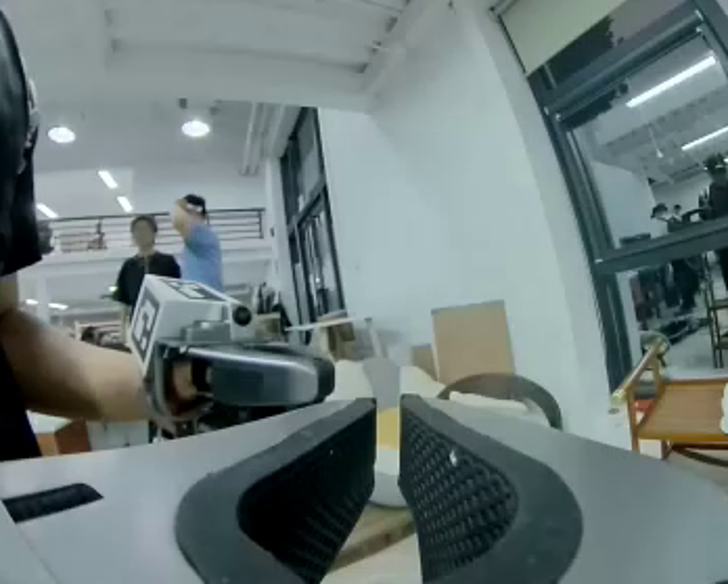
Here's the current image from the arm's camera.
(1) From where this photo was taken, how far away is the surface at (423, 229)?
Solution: 200.1 centimeters
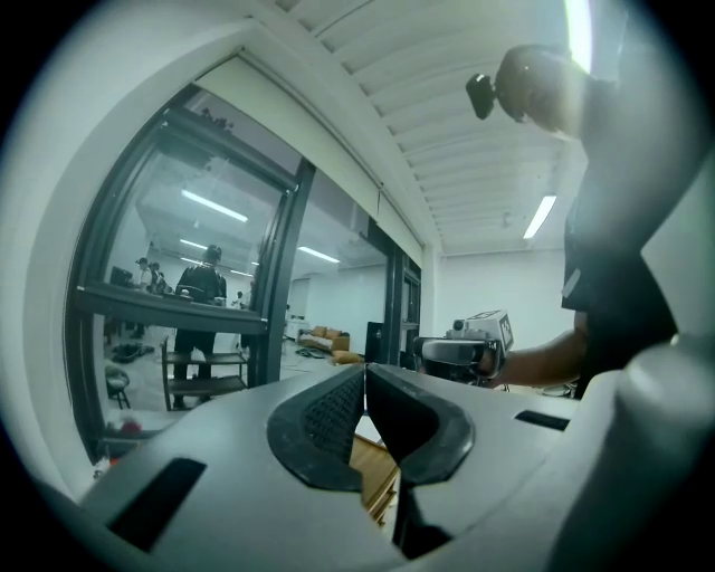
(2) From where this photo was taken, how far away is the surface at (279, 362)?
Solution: 78.1 centimeters
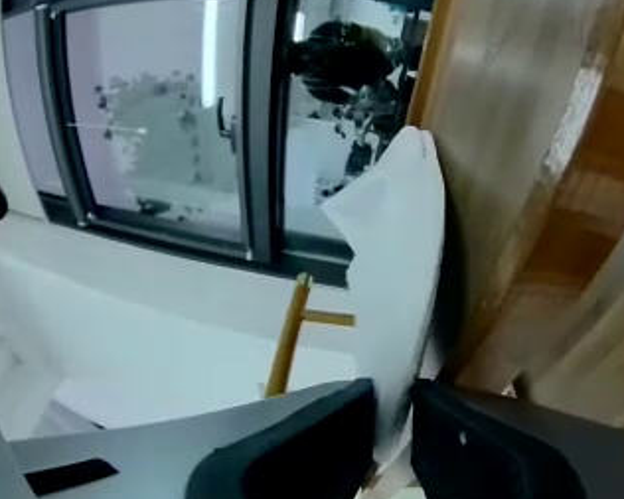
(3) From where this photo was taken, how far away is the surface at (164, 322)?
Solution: 97.5 centimeters
